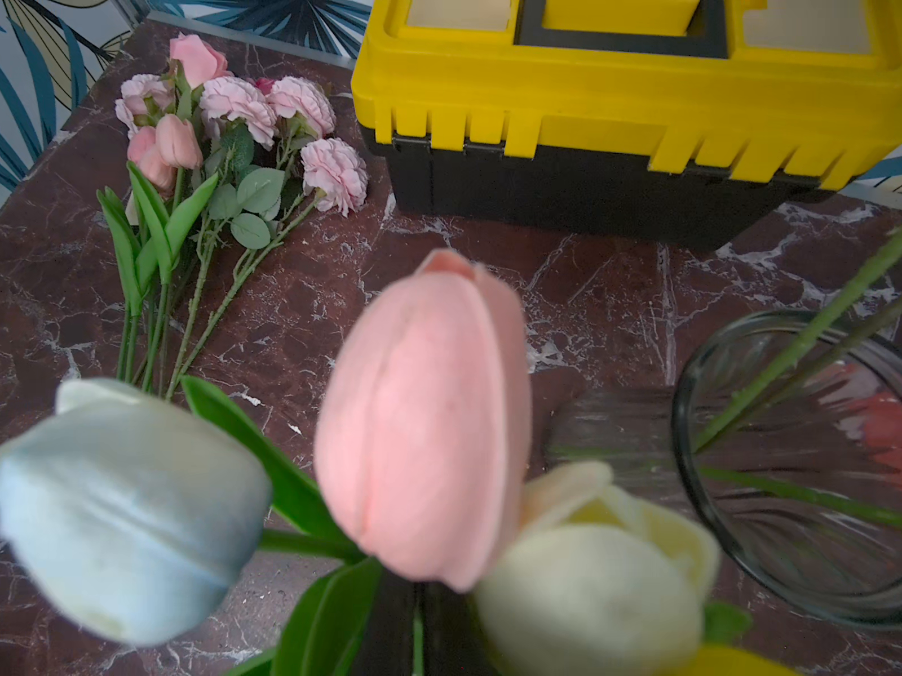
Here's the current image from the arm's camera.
In a selfie-style mirrored version of this photo, is the coral-pink tulip seen at column 175, row 134 on the left side? Return JSON. Answer: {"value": "no"}
With view-space z negative in front of the camera, would the white tulip seen at column 129, row 496 or the coral-pink tulip seen at column 175, row 134 have a z of greater magnitude? Answer the coral-pink tulip seen at column 175, row 134 or the white tulip seen at column 129, row 496. Return JSON. Answer: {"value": "the coral-pink tulip"}
Which wording, closer to or farther from, turns 'the white tulip seen at column 129, row 496 is ___ the lens than the coral-pink tulip seen at column 175, row 134' into a correct statement? Return JSON. Answer: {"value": "closer to"}
Would rotating the camera to the right push the coral-pink tulip seen at column 175, row 134 further from the centre of view? Return JSON. Answer: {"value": "yes"}
